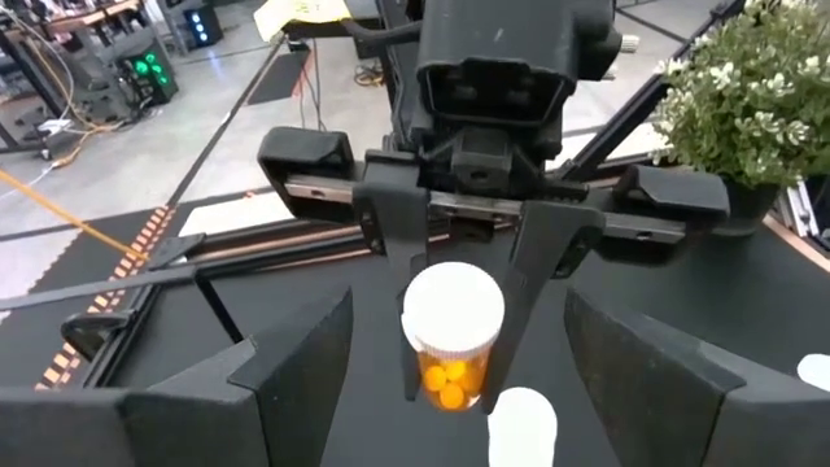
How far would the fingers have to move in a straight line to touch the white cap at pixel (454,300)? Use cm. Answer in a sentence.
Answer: The straight-line distance between the gripper tips and the white cap at pixel (454,300) is 0.3 cm.
